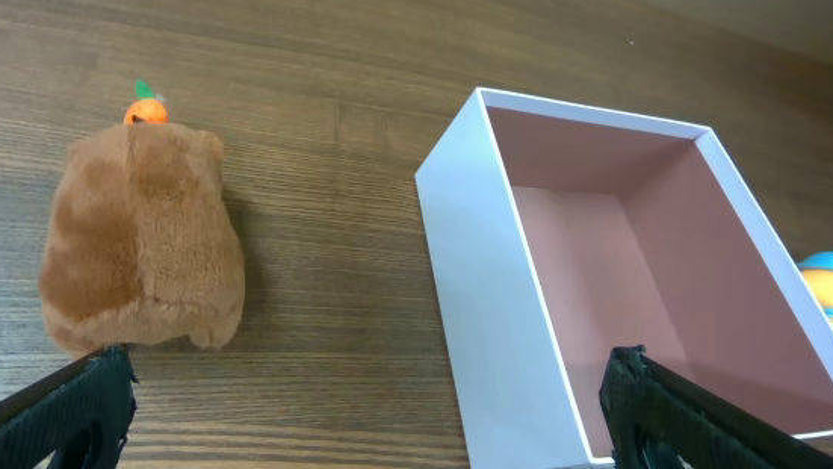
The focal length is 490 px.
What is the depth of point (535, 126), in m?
0.30
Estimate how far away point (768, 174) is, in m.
0.50
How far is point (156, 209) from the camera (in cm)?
18.4
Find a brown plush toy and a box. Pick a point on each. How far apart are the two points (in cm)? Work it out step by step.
Brown plush toy: at (142, 277), depth ≈ 18.2 cm
Box: at (605, 247), depth ≈ 37.0 cm
Gap across the image ≈ 26.3 cm
Depth gap = 37.0 - 18.2 = 18.8 cm
Total distance = sqrt(gap across the image^2 + depth gap^2) = sqrt(26.3^2 + 18.8^2) = 32.3 cm
